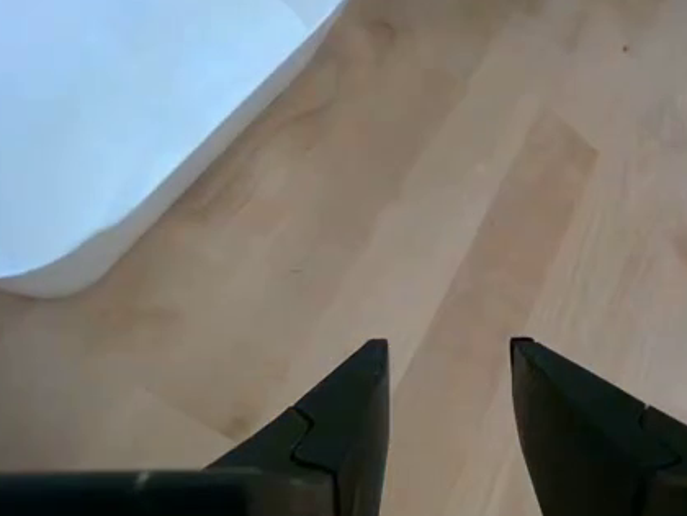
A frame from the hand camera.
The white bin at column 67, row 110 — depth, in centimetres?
Around 22.6 centimetres.
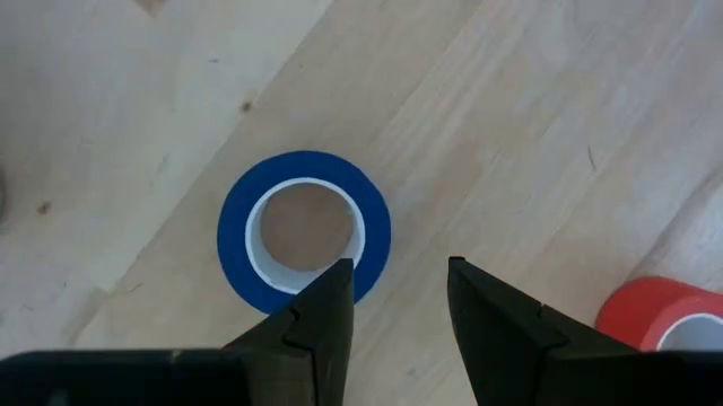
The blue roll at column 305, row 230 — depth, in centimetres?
Around 15.0 centimetres.
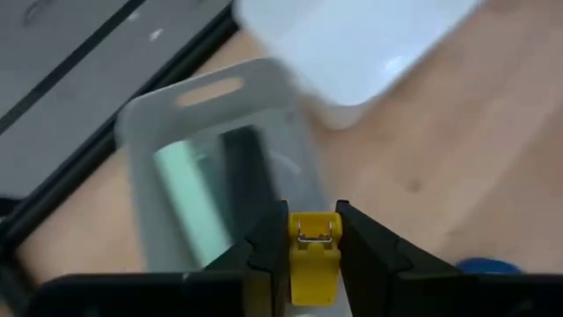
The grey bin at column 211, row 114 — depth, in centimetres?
Around 26.9 centimetres.
